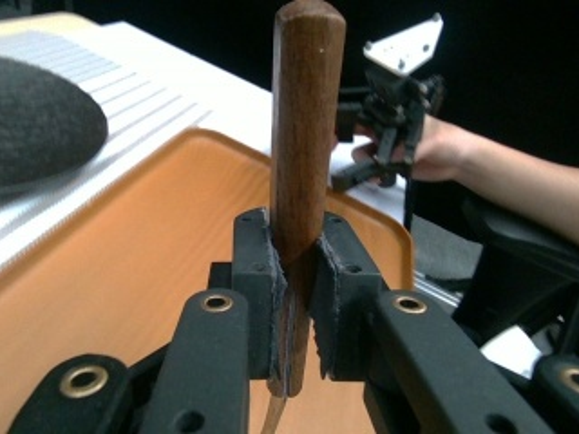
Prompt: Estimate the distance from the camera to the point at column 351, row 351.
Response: 8.2 cm

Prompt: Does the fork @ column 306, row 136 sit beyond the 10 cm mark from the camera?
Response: no

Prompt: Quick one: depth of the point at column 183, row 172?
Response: 36.9 cm

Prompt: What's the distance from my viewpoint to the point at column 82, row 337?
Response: 21.6 cm

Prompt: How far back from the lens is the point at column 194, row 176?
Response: 37.1 cm

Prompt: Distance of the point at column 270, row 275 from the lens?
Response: 8.0 cm

